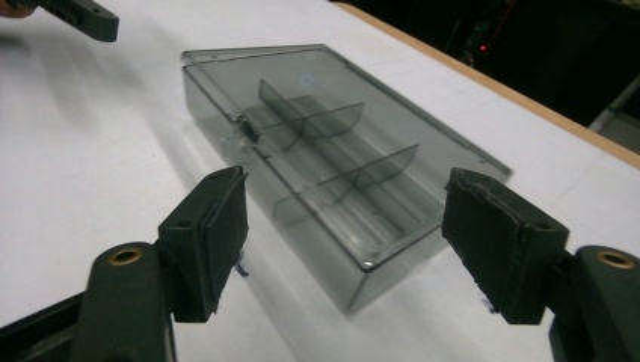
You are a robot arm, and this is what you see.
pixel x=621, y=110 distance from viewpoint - 1268 millimeters
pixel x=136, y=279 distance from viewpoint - 59 millimeters
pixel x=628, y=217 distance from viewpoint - 261 millimeters
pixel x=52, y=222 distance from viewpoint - 166 millimeters
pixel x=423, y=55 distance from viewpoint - 457 millimeters
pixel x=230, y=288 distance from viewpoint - 158 millimeters
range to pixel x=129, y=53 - 306 millimeters
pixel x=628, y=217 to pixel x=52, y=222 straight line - 396 millimeters
